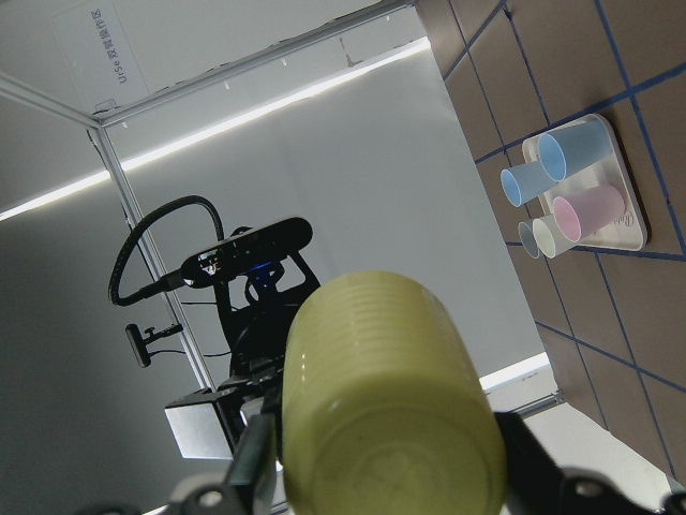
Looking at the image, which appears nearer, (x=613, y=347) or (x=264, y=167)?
(x=613, y=347)

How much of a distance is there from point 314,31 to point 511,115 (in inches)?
24.76

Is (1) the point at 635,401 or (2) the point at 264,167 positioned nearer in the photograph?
(1) the point at 635,401

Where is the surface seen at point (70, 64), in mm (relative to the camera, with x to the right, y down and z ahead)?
(-1382, -968, 2494)

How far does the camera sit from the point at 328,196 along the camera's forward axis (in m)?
2.569

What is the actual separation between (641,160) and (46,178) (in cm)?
261.9

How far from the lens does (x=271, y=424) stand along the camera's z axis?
148mm

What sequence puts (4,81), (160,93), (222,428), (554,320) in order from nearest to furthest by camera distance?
(222,428) → (4,81) → (554,320) → (160,93)

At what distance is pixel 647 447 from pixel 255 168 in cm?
205.5

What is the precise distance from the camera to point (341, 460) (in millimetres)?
134

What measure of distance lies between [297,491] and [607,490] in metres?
0.078

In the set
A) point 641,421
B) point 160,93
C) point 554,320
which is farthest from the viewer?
point 160,93

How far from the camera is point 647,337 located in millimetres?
860

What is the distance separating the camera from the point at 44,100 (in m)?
1.090

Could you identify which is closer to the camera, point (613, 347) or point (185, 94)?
point (613, 347)

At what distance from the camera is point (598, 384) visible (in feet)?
3.769

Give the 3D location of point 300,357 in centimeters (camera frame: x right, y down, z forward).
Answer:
(-1.4, 3.2, 16.0)

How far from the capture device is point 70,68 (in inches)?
98.30

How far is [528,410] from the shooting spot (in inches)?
56.51

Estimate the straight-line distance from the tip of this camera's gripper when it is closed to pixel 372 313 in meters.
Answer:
0.039

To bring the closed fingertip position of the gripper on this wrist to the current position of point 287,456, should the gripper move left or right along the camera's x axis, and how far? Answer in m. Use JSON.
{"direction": "left", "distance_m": 0.028}

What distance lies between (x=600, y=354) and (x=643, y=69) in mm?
664

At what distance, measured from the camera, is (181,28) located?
8.149 feet

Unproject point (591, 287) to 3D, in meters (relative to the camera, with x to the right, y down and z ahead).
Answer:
(0.492, 0.059, 0.998)

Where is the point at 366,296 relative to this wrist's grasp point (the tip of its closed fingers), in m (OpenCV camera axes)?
(-0.004, -0.044, 0.015)

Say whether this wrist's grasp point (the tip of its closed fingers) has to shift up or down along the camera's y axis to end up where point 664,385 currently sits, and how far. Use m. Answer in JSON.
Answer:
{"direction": "down", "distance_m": 0.168}

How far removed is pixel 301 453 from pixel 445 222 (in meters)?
2.521
